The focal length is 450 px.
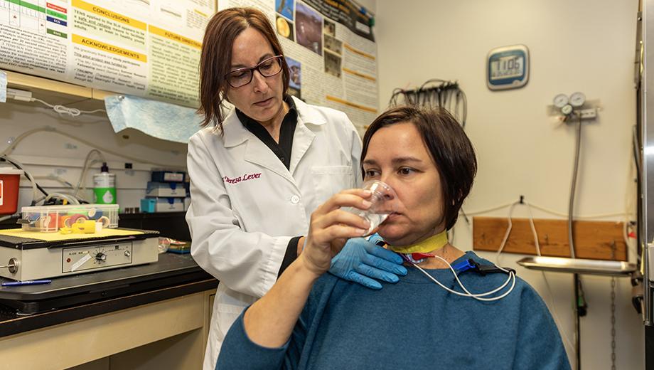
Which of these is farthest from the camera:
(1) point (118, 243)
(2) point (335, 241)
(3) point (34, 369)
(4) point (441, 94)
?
(4) point (441, 94)

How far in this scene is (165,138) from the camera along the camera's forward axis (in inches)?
76.8

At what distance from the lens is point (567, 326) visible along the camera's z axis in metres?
2.66

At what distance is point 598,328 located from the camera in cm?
255

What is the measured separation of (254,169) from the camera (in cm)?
144

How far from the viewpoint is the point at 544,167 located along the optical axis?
2.73 metres

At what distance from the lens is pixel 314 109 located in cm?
162

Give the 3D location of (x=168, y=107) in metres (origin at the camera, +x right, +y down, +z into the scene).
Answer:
(-0.70, -0.34, 2.00)

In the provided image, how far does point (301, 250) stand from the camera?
1.23 metres

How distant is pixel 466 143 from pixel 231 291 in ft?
2.82

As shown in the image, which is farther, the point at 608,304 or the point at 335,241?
the point at 608,304

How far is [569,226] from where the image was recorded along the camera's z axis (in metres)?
2.61

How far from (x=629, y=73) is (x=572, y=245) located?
1.00 meters

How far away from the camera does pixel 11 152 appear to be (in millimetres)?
1789

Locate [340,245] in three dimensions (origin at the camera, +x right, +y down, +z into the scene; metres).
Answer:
(0.03, 0.12, 0.92)

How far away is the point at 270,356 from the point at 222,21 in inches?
36.9

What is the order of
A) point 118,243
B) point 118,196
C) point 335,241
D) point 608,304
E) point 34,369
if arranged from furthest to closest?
1. point 608,304
2. point 118,196
3. point 118,243
4. point 34,369
5. point 335,241

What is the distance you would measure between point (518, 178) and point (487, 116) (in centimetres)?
44

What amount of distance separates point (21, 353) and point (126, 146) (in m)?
1.20

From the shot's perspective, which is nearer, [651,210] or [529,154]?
[651,210]

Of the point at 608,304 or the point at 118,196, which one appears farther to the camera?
the point at 608,304

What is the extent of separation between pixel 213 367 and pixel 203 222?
466 millimetres

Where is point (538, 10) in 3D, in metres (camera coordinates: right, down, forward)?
(1.28, -1.06, 2.76)
